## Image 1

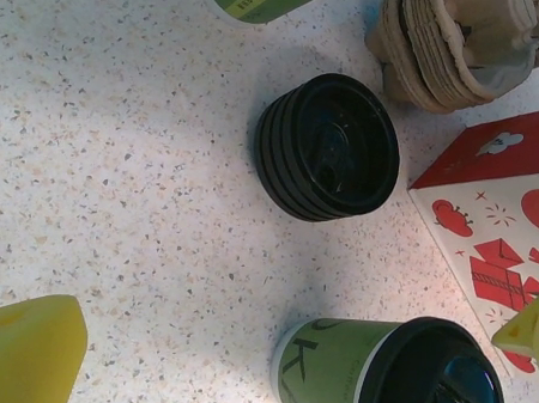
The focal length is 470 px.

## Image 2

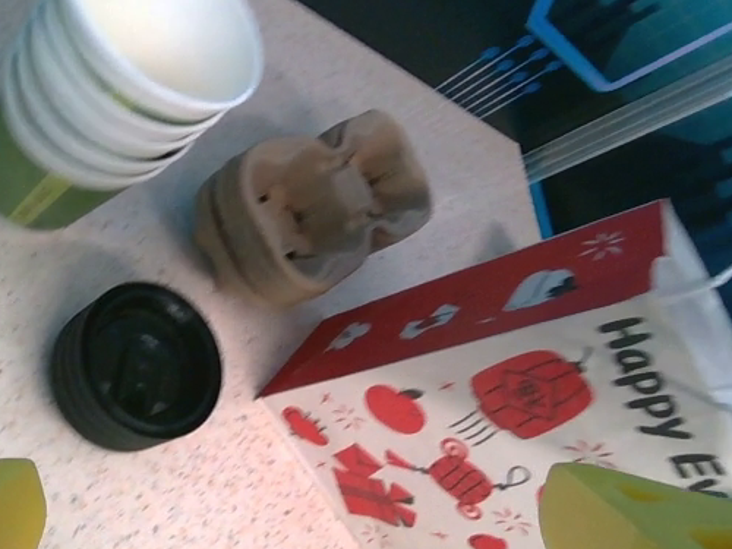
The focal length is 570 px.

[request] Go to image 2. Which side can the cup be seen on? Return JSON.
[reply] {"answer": "left"}
